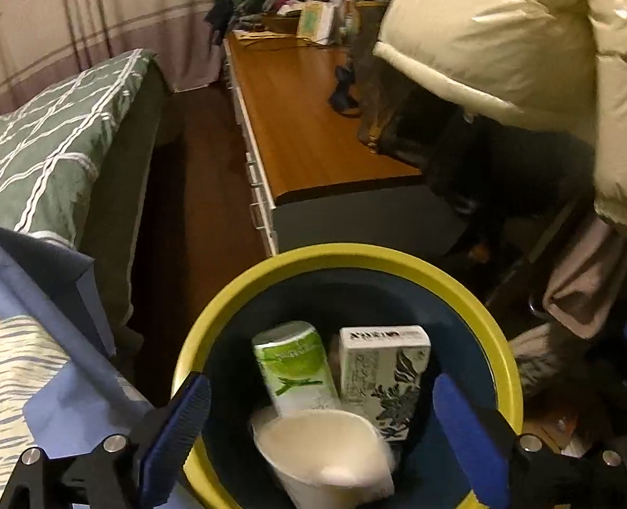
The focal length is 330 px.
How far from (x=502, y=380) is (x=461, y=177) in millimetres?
229

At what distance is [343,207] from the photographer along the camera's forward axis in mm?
550

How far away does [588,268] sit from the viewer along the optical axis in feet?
0.775

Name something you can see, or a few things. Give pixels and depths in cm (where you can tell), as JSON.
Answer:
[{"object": "cream puffy jacket", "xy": [558, 52]}, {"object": "green drink carton", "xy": [295, 368], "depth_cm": 22.8}, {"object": "wooden cabinet", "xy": [316, 131], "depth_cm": 63.7}, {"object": "white cup", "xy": [326, 462]}, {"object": "green quilt", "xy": [31, 157]}]

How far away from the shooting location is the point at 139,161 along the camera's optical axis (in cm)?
110.5

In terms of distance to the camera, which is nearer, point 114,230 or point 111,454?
point 111,454

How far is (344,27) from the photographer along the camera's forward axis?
1.175 meters

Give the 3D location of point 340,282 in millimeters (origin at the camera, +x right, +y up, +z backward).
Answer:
(22, -23, -264)

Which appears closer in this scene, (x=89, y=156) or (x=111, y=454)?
(x=111, y=454)

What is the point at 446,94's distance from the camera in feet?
0.839

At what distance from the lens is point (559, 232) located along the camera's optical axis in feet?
1.157

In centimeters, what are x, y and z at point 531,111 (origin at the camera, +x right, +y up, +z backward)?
(18.2, 12.8, -21.0)

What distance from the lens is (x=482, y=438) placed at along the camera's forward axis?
0.070 m

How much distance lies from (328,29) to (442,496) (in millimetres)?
1488

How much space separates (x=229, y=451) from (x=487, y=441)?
7.61 inches

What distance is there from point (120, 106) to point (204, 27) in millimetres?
1639

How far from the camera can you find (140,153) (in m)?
1.122

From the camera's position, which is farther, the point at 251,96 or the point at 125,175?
the point at 125,175
